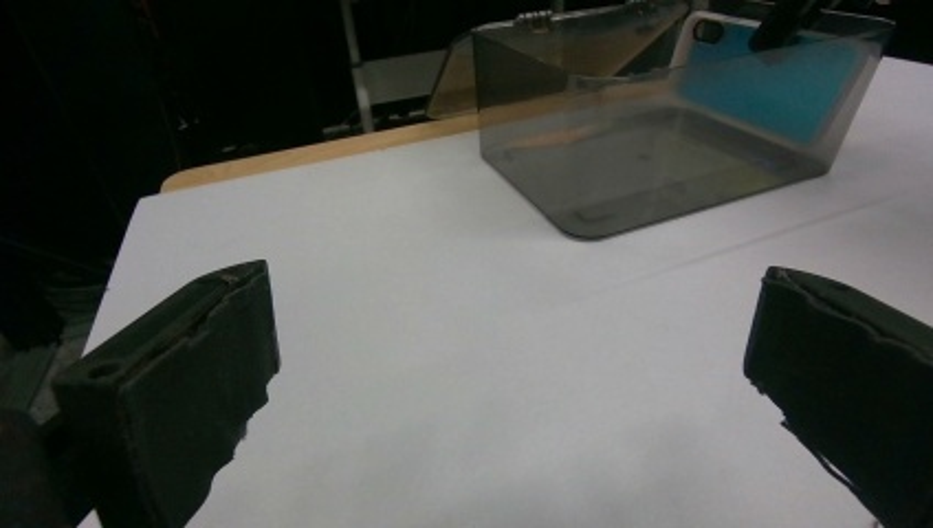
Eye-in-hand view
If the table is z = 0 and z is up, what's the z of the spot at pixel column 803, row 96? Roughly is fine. ~7 cm
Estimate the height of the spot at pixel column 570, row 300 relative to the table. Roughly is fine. ~0 cm
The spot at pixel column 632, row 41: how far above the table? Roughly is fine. ~7 cm
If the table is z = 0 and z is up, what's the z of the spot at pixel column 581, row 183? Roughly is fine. ~4 cm
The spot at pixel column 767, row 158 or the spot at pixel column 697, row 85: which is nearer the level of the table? the spot at pixel column 767, row 158
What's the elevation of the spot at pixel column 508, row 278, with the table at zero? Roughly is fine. ~0 cm
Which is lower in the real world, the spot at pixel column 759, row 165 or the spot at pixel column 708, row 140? the spot at pixel column 759, row 165
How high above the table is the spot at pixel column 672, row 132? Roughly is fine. ~6 cm
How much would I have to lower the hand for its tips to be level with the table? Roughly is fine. ~10 cm
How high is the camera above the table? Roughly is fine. ~17 cm
